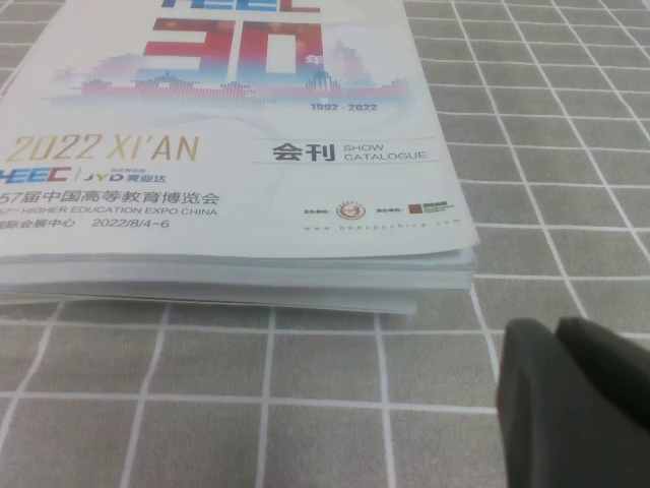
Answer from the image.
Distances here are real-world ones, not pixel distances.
> Let me check the distance from the point at (31, 35) to the point at (60, 36). Reply in plain English.
About 126 millimeters, straight-line.
> Taking 200 millimeters as the threshold, is the point at (572, 87) beyond it from the camera?
yes
> which of the point at (252, 430) and the point at (103, 101) does the camera see from farther away
Reply in plain English.
It's the point at (103, 101).
> what is distance of the point at (60, 36) to the camera
Reply in plain English.
Its depth is about 350 millimeters.
> Let me know the depth of the point at (45, 34). Reply in plain English.
It's about 351 millimeters away.
> Depth to the point at (31, 35), please. Reply in plain English.
I'd estimate 453 millimeters.
